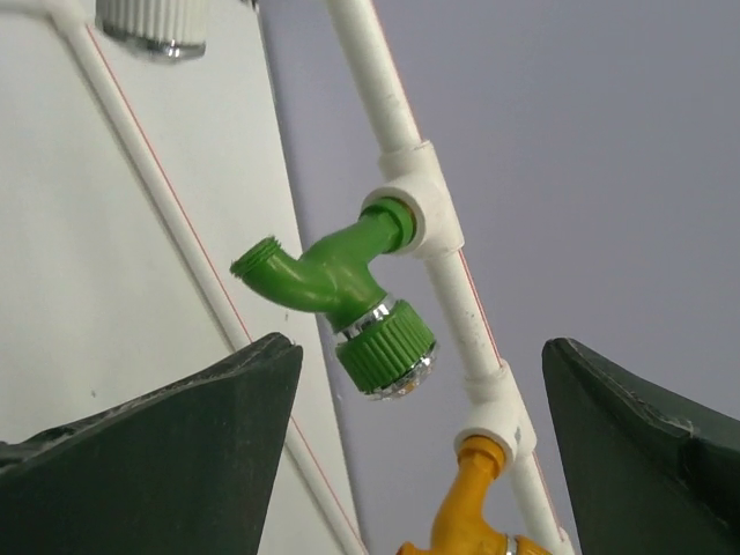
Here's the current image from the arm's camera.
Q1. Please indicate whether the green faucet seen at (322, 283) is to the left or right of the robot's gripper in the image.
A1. left

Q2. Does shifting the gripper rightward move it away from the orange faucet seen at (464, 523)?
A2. nope

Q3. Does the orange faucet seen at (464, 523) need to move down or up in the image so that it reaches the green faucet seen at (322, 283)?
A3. up

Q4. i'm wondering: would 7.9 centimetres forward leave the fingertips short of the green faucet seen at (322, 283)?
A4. nope

